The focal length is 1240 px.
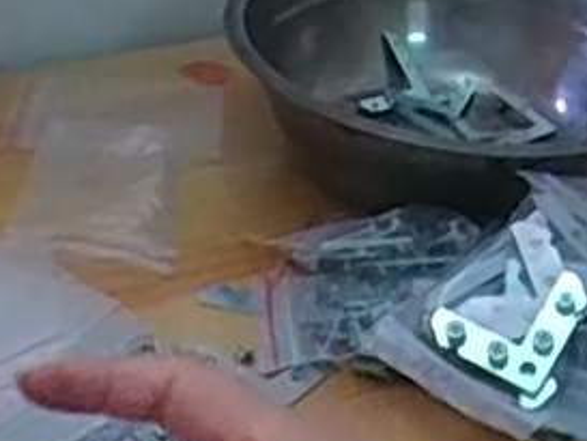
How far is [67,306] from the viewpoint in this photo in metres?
0.460

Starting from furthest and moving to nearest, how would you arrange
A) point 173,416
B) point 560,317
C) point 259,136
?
point 259,136 > point 560,317 > point 173,416

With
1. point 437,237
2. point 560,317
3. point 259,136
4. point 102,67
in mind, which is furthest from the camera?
point 102,67

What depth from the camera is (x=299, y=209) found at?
1.824 feet

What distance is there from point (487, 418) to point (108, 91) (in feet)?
0.973

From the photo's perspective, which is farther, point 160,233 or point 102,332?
point 160,233

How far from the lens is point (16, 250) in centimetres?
49.4

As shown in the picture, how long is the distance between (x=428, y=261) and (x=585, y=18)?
0.699 ft

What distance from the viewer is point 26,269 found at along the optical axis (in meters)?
0.481

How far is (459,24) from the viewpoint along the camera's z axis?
2.220ft

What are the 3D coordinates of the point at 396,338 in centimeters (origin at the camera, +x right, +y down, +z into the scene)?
(3.7, 4.3, 44.9)

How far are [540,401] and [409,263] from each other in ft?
0.289

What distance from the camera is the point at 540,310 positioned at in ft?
1.453

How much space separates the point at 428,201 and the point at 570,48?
15.7cm

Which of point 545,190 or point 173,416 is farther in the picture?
point 545,190

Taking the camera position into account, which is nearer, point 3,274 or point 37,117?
point 3,274

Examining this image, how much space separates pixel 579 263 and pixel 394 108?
0.215 m

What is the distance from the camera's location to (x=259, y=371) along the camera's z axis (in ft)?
1.519

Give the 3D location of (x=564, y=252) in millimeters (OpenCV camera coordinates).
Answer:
(102, 12, 464)

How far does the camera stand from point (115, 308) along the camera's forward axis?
0.464m

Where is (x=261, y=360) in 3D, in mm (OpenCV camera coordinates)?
(-12, 52, 464)

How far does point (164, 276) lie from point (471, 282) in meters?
0.131

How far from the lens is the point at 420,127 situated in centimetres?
63.6
